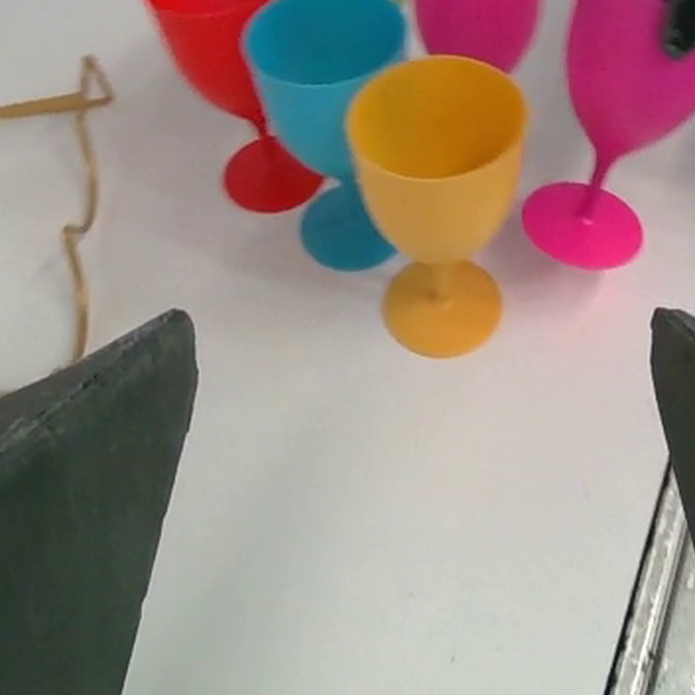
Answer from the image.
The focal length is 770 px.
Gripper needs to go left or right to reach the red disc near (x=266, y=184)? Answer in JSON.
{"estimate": "left"}

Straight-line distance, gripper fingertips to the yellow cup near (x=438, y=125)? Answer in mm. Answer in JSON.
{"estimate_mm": 264}

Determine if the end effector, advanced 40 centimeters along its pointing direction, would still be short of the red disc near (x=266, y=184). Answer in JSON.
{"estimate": false}

